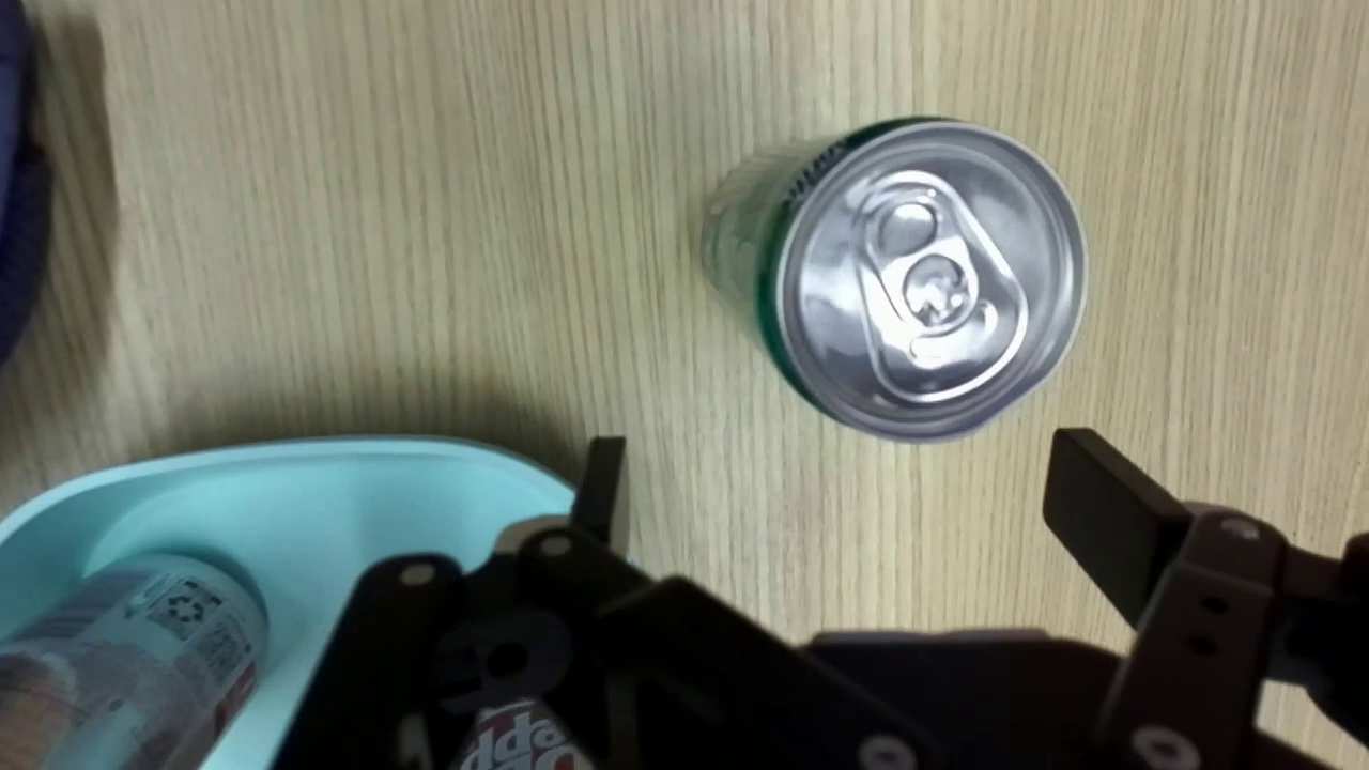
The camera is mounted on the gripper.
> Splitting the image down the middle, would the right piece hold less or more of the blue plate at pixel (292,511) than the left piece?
less
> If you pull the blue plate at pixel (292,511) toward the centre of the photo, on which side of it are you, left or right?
right
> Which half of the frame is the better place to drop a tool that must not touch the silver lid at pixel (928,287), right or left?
left
